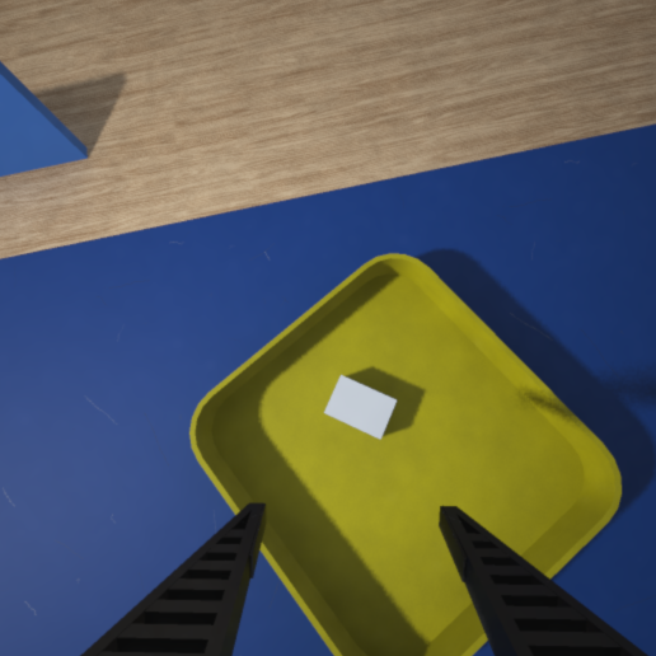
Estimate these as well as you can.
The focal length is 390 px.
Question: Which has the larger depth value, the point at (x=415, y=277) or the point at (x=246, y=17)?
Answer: point at (x=246, y=17)

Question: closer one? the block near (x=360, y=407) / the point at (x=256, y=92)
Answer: block near (x=360, y=407)

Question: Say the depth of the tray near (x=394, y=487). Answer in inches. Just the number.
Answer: 9.9

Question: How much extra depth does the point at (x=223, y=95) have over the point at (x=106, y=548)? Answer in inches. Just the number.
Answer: 40.5

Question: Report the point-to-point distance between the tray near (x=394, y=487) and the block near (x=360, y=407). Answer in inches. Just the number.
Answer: 2.3

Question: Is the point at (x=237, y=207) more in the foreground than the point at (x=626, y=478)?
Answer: no

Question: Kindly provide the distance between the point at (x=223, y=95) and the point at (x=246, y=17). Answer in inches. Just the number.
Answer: 13.0

